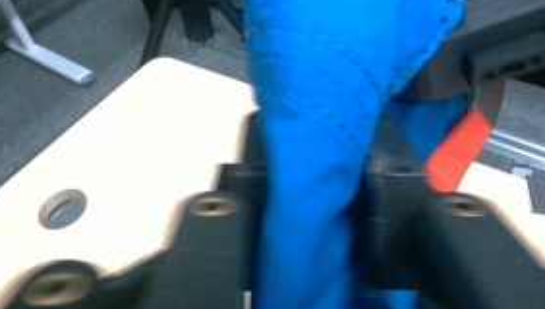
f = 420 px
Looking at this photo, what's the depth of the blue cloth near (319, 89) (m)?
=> 0.095 m
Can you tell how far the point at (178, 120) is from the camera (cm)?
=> 51.0 cm
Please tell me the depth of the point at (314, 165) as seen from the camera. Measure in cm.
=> 8.0 cm
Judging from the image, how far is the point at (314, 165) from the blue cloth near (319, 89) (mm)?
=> 22 mm
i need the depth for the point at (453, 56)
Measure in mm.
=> 97 mm
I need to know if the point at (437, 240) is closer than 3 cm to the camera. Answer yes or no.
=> no
